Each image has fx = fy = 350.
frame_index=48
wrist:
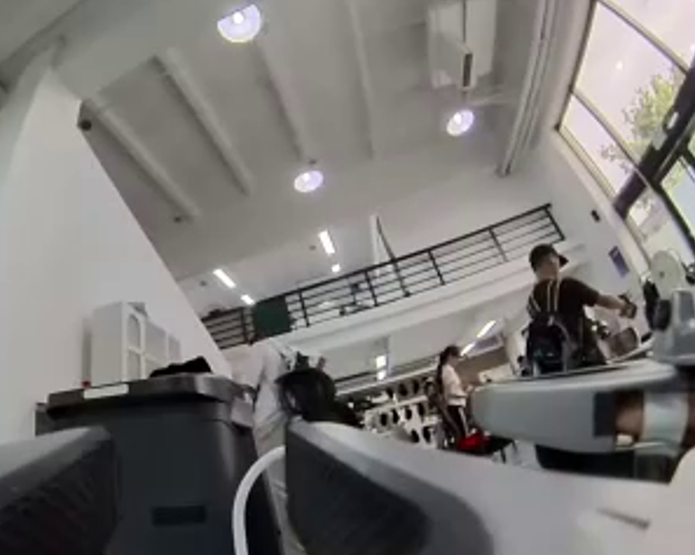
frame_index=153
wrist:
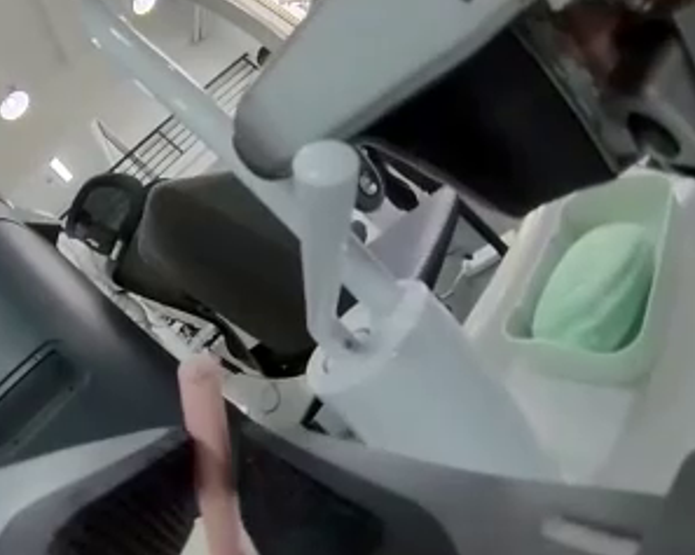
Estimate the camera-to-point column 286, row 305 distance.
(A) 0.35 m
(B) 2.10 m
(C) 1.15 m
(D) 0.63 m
D
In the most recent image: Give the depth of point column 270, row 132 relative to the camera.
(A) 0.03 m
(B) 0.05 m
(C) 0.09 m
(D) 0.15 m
C
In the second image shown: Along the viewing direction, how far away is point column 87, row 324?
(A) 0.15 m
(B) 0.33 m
B
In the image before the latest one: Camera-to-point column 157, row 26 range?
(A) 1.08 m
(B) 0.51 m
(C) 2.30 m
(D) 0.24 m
A
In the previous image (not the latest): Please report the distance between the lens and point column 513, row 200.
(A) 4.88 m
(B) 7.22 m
B
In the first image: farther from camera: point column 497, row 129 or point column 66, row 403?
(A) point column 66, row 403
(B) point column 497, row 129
B
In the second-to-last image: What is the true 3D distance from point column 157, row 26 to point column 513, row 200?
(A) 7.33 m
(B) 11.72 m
A
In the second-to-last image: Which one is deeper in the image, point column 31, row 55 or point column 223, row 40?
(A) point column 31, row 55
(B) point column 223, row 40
B
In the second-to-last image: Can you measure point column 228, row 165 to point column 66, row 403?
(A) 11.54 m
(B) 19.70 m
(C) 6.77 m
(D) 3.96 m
C
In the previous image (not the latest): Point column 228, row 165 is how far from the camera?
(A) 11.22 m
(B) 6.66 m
B
